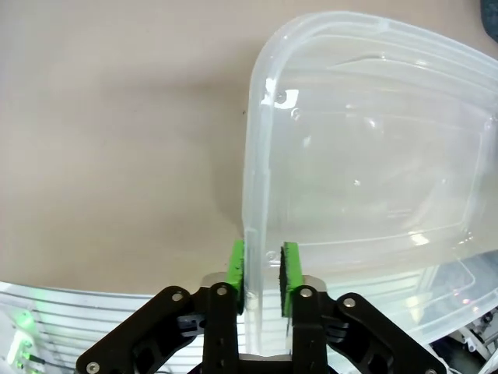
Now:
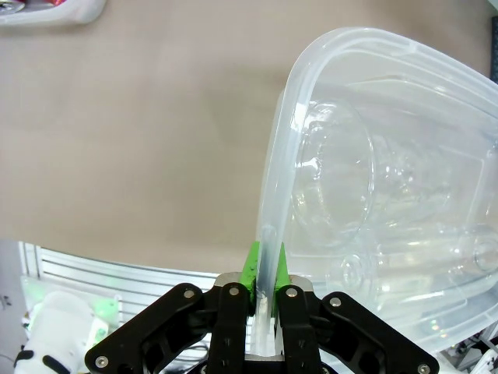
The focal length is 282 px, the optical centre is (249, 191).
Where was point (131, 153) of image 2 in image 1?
out of view
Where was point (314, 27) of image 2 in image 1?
out of view
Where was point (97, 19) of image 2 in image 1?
out of view
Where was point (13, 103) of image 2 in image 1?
out of view
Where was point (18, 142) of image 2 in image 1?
out of view
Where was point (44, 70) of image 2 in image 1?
out of view
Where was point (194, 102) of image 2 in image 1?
out of view
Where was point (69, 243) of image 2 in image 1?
out of view
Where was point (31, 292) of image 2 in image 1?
out of view
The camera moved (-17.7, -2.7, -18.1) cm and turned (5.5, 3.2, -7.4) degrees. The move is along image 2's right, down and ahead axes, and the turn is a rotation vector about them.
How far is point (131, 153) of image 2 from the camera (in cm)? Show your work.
In image 1: out of view, so can't triangulate
Estimated depth ≈ 30.8 cm
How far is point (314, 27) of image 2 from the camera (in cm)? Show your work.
In image 1: out of view, so can't triangulate
Estimated depth ≈ 30.2 cm
